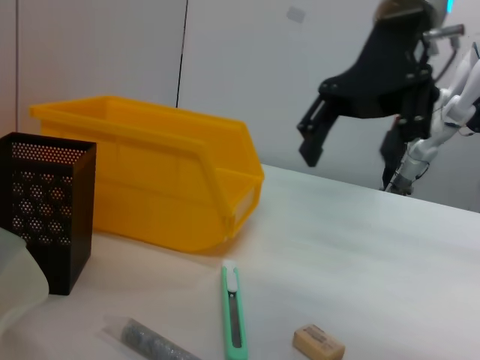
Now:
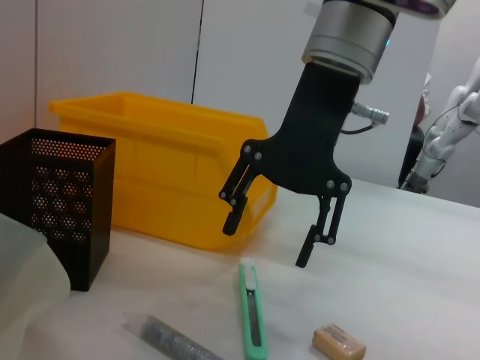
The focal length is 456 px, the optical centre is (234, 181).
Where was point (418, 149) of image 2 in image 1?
[402, 151]
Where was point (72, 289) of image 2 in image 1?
[51, 293]
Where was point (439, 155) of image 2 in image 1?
[423, 157]
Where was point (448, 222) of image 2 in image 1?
[429, 223]
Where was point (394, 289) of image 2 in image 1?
[374, 289]
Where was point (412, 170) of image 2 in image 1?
[397, 172]
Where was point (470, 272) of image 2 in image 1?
[449, 272]
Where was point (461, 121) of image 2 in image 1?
[444, 124]
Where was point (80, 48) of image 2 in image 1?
[62, 52]
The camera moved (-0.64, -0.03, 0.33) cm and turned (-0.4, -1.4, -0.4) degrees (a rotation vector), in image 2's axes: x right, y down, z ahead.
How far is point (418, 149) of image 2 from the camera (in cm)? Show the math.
In image 1: (402, 151)
Lens distortion: small
Without the rotation = (402, 151) rotated by (0.4, 1.4, 0.4) degrees = (415, 149)
Disparity in x = 415 - 418 = -3 px, too small to triangulate
Estimated depth ≈ 185.0 cm
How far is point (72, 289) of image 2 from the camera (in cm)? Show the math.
In image 1: (51, 293)
Lens distortion: small
Without the rotation = (51, 293) rotated by (0.4, 1.4, 0.4) degrees = (63, 287)
Disparity in x = 63 - 72 = -9 px, too small to triangulate
Estimated depth ≈ 36.7 cm
